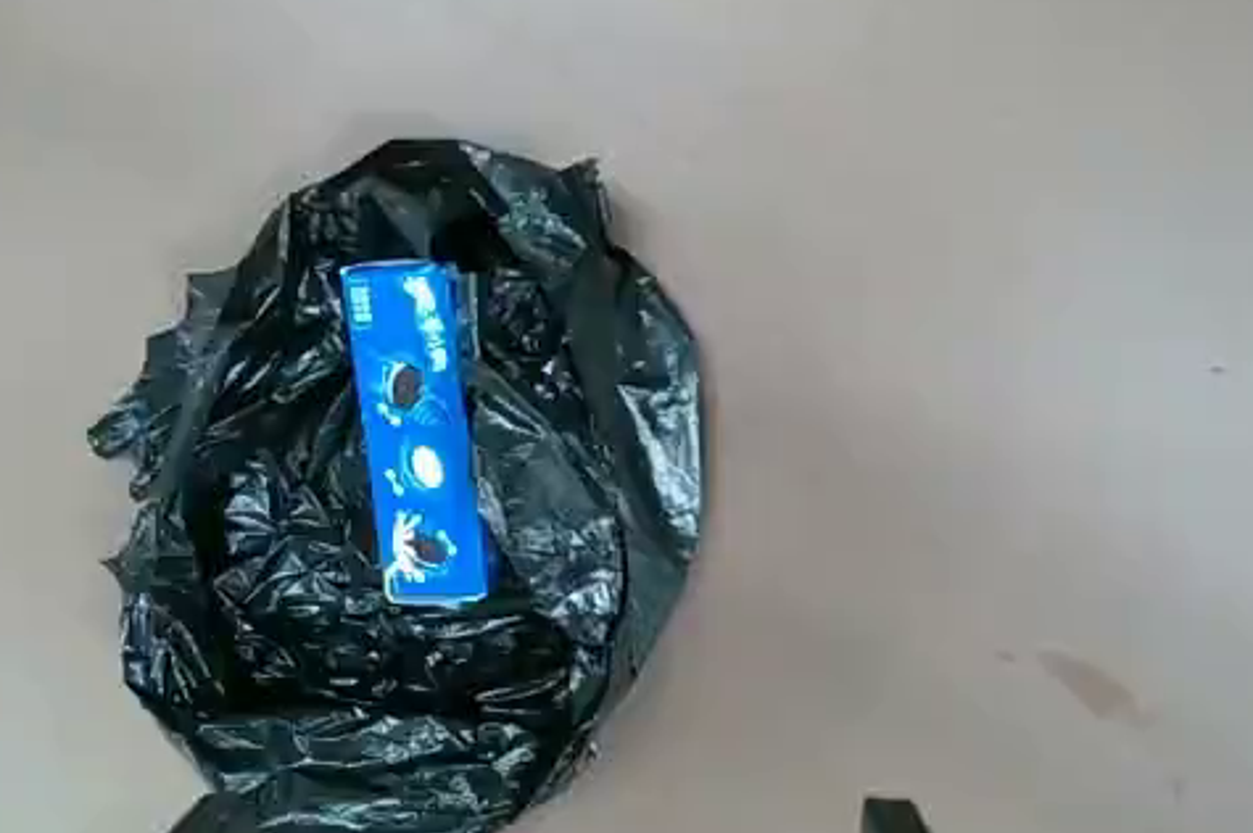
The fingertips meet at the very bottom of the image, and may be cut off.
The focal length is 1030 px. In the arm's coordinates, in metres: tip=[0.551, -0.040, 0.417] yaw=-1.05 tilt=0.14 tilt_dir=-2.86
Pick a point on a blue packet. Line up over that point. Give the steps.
Blue packet: at (399, 301)
Going straight down, the gripper lands at: (640, 391)
Gap right in the picture ≈ -0.115 m
Gap up in the picture ≈ 0.046 m
Picture right, in the arm's axes = (cos(yaw), sin(yaw)) = (cos(-1.05), sin(-1.05)) = (0.498, -0.867)
Picture up, in the arm's axes = (-sin(yaw), cos(yaw)) = (0.867, 0.498)
Move = gap right × picture right + gap up × picture up = -0.115 × (0.498, -0.867) + 0.046 × (0.867, 0.498) = (-0.017, 0.123) m
Target = tip + move = (0.551, -0.040) + (-0.017, 0.123) = (0.534, 0.083) m
Length of the move = √((-0.017)² + 0.123²) = 0.124 m
Lined up before moving (within 0.02 m)? 0.124 ≥ 0.02, so no
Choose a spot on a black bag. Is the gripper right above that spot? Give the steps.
Black bag: at (389, 731)
Going straight down, the gripper lands at: (640, 391)
Gap right in the picture ≈ -0.140 m
Gap up in the picture ≈ -0.194 m
Picture right, in the arm's axes = (cos(yaw), sin(yaw)) = (cos(-1.05), sin(-1.05)) = (0.498, -0.867)
Picture up, in the arm's axes = (-sin(yaw), cos(yaw)) = (0.867, 0.498)
Move = gap right × picture right + gap up × picture up = -0.140 × (0.498, -0.867) + (-0.194) × (0.867, 0.498) = (-0.238, 0.025) m
Target = tip + move = (0.551, -0.040) + (-0.238, 0.025) = (0.313, -0.015) m
Length of the move = √((-0.238)² + 0.025²) = 0.239 m
Lined up (within 0.02 m)? 0.239 ≥ 0.02, so no
